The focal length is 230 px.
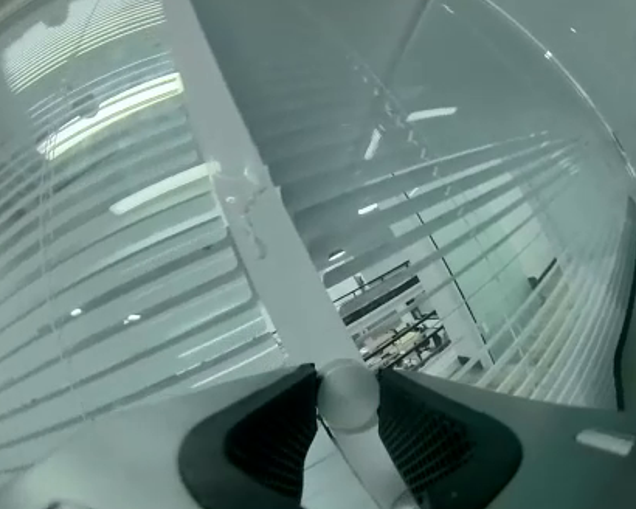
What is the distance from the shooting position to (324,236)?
0.163m

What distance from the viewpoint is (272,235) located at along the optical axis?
14.8cm

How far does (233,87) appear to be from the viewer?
19.4 centimetres

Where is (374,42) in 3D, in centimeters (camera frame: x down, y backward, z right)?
(-30.2, -25.9, 7.2)

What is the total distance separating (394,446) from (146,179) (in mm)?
218

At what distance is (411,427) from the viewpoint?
0.226ft

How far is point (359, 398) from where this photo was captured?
0.322ft

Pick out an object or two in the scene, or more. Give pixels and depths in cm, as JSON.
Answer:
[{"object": "white round-ended blind wand", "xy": [351, 391], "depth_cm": 9.9}]

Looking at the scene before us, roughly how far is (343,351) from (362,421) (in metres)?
0.042

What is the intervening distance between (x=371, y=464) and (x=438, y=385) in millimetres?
87

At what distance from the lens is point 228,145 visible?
6.49 inches

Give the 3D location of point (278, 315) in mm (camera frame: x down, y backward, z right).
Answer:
(35, -133, -23)

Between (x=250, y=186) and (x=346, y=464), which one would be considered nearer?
(x=346, y=464)

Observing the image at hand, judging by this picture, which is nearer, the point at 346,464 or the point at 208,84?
the point at 346,464

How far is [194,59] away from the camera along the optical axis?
19.3 centimetres

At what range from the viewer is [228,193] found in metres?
0.152

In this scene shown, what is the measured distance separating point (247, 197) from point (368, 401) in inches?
5.47
